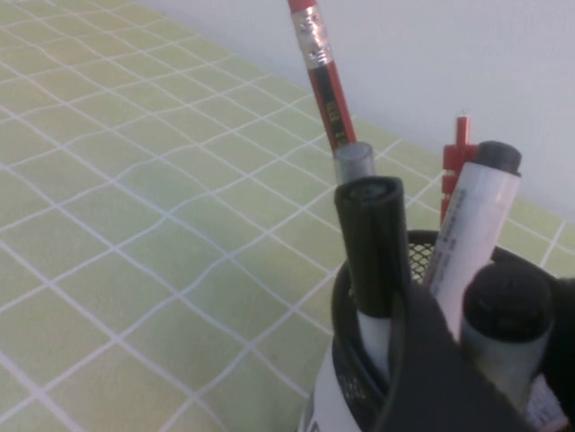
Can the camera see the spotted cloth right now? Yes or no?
No.
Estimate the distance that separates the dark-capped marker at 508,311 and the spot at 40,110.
0.377m.
